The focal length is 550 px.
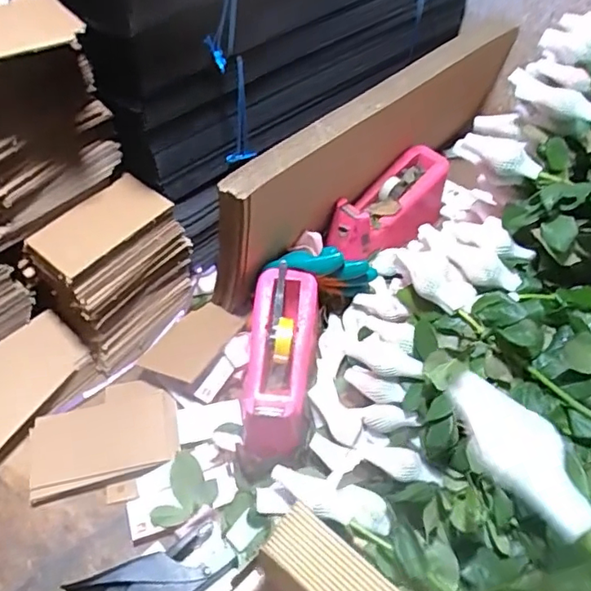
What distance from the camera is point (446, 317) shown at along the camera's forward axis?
546mm

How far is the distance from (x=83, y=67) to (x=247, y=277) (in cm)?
27.4

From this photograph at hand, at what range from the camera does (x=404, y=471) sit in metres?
0.52

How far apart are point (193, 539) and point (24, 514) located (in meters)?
0.18

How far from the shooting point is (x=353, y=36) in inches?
25.94

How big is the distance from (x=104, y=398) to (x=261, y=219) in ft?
0.92

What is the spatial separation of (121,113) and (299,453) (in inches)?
15.55

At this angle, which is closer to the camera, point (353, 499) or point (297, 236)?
point (353, 499)

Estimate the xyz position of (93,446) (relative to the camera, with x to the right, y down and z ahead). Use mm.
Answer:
(-227, 170, 614)

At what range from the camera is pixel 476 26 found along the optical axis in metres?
0.75

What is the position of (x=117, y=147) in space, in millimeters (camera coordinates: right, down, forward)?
(-198, -166, 609)

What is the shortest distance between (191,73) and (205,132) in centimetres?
6.8

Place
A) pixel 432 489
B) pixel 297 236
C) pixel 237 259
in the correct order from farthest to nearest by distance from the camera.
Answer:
1. pixel 297 236
2. pixel 237 259
3. pixel 432 489

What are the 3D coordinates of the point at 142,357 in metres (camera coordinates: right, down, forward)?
(-0.184, 0.074, 0.656)

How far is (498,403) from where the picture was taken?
281 mm

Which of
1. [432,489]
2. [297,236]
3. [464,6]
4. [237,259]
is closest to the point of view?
[432,489]

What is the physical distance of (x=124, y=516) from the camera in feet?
1.81

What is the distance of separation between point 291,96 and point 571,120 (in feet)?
1.02

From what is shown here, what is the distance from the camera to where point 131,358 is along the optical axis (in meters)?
0.66

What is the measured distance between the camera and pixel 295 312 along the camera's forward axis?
59.9cm

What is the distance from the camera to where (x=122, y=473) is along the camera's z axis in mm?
570

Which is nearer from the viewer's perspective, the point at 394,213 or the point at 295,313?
the point at 295,313

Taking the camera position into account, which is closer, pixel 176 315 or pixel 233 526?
pixel 233 526
